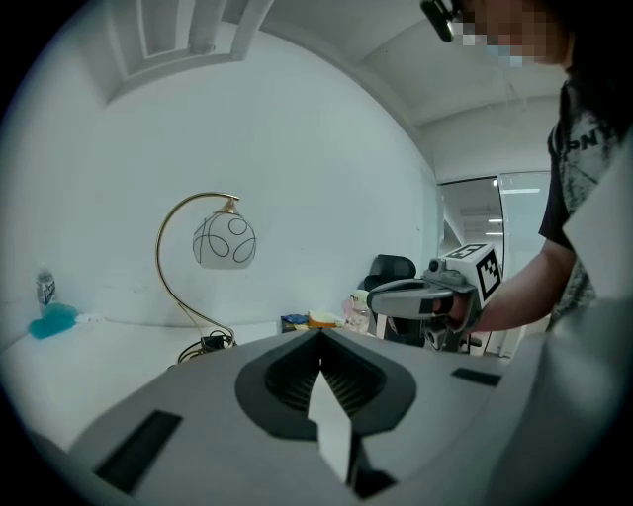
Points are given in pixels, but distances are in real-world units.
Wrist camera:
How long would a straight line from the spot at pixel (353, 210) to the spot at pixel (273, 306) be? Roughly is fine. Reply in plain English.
About 61 cm.
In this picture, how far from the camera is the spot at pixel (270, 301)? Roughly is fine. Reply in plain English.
I'd estimate 56 cm.
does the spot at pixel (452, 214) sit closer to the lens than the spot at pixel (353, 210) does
No
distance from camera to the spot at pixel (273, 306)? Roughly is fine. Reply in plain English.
Roughly 56 cm.
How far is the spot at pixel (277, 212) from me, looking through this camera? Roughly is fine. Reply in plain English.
Depth: 55 cm.
